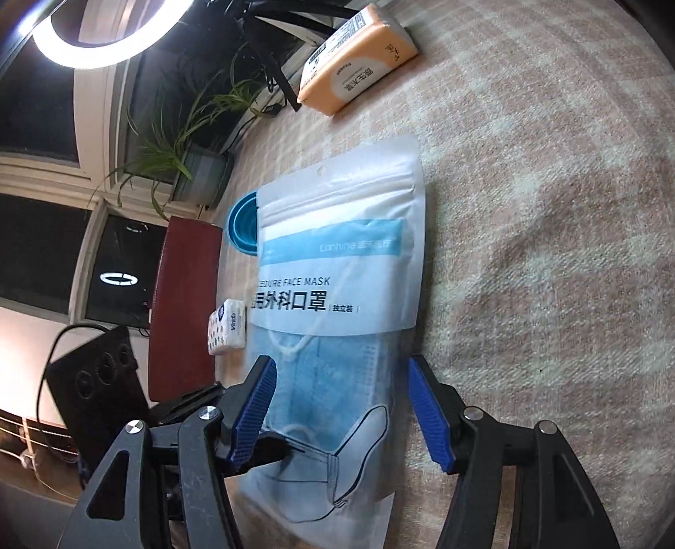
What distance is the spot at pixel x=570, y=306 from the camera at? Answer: around 0.068 meters
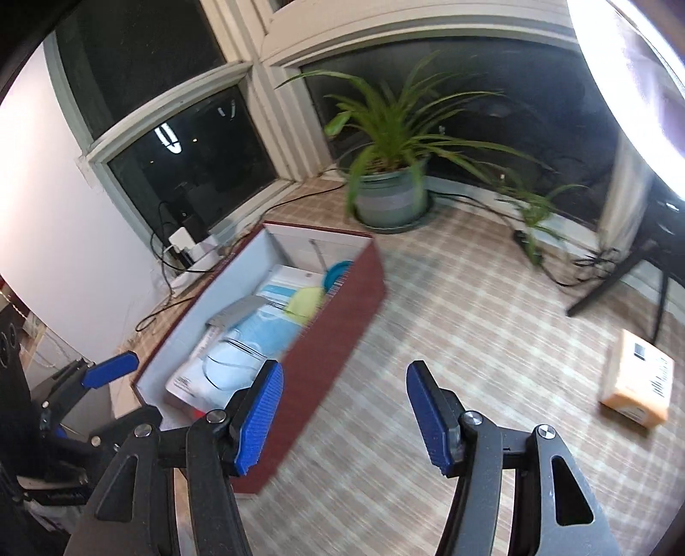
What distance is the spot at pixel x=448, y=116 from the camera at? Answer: around 0.317 meters
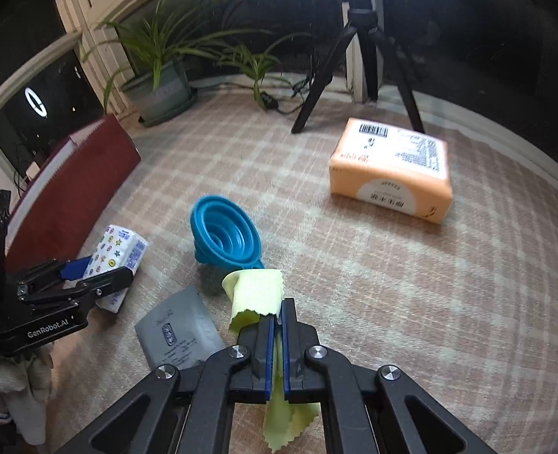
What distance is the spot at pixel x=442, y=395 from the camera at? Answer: around 0.099 meters
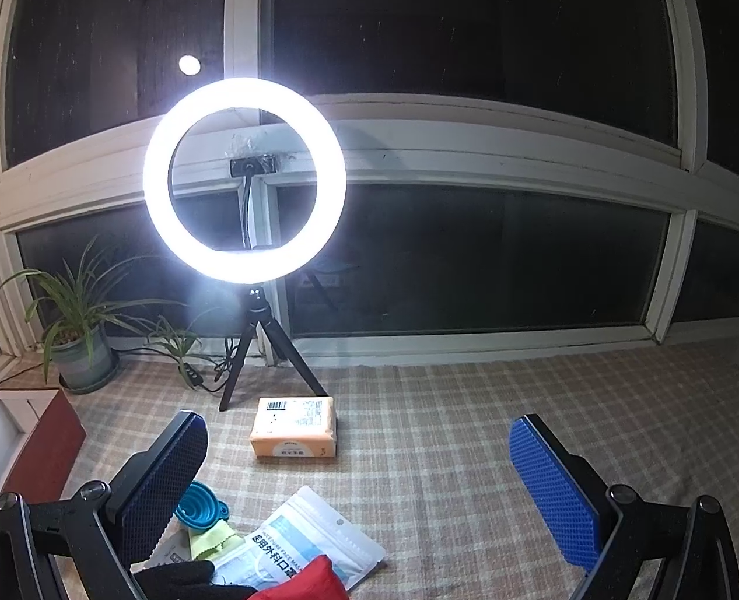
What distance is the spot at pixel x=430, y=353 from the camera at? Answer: around 0.652 meters
